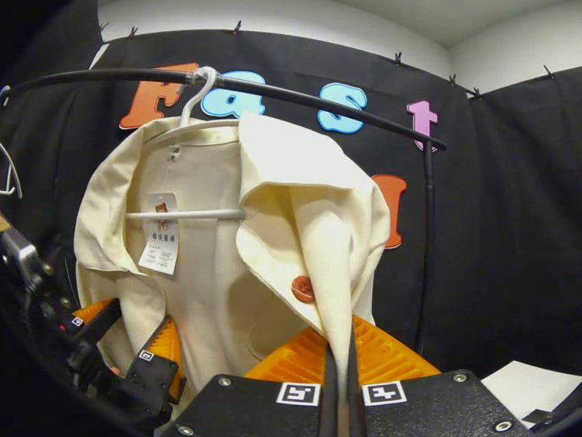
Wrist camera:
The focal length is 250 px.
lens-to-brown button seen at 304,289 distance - 0.14 meters
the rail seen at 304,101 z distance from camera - 0.31 meters
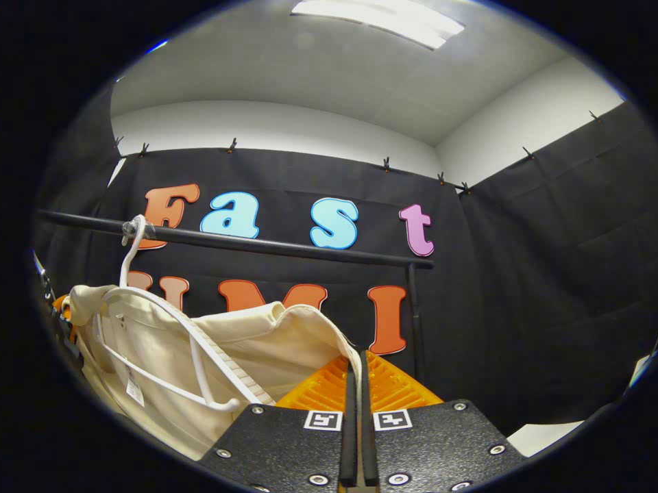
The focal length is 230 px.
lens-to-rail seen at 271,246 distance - 0.26 meters
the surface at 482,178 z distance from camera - 1.54 meters
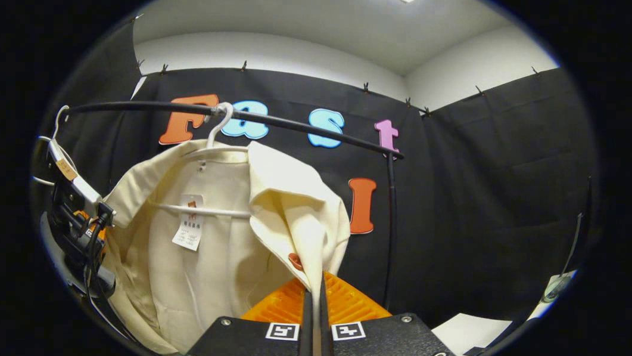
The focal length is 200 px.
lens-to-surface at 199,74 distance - 0.86 meters
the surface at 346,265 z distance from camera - 0.85 meters
